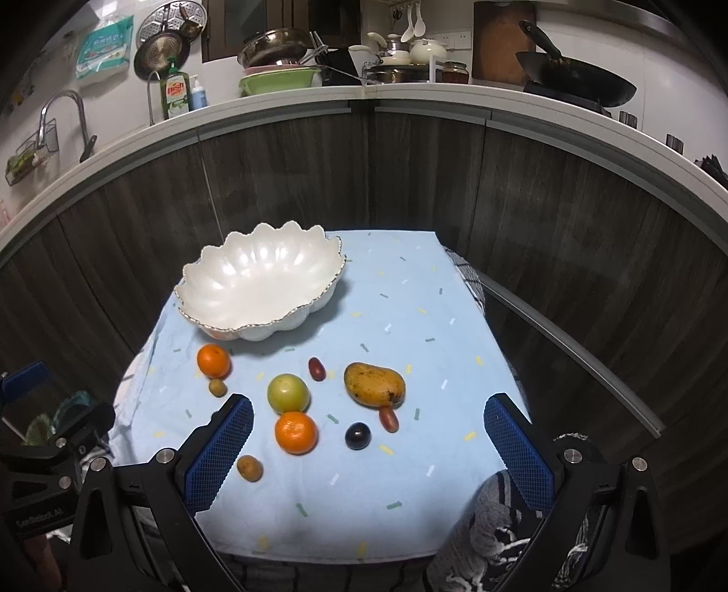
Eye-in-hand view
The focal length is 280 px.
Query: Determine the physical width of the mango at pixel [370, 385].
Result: 4.5 centimeters.
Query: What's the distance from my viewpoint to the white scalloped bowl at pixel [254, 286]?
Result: 46.9 centimeters.
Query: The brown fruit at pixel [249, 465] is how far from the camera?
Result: 23.6 centimeters.
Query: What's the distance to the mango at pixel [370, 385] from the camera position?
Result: 29.5 centimeters.
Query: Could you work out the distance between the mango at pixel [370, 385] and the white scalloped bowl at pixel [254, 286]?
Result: 29.6 centimeters.
